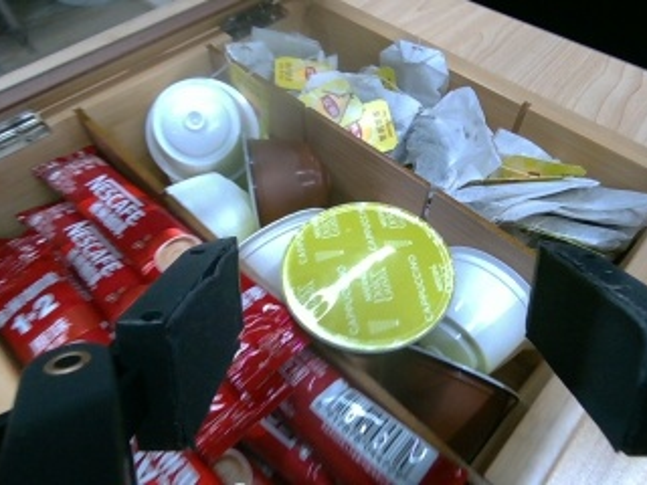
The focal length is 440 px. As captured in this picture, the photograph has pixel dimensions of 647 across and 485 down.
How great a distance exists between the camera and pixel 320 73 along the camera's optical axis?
21.9 centimetres

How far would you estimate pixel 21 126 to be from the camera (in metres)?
0.184

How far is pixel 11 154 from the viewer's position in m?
0.184

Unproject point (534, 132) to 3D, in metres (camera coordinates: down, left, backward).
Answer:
(-0.049, -0.094, -0.190)

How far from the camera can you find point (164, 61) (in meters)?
0.209

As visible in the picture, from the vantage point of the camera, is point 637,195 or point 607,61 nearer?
point 637,195

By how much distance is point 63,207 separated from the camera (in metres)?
0.184

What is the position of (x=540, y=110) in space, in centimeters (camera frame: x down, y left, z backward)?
(-5.8, -9.5, -18.6)

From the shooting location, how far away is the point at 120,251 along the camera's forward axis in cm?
15.2

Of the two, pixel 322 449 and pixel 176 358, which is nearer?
pixel 176 358

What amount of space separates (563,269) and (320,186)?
4.93 inches

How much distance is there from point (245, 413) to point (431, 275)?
6.4cm

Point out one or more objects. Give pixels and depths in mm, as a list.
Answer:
- yellow-topped capsule (366, 275): 129 mm

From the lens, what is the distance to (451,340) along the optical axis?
15.1 centimetres

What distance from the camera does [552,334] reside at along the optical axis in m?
0.080

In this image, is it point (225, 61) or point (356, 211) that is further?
point (225, 61)

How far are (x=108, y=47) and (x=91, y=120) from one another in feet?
0.110

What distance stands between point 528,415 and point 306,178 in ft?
0.388
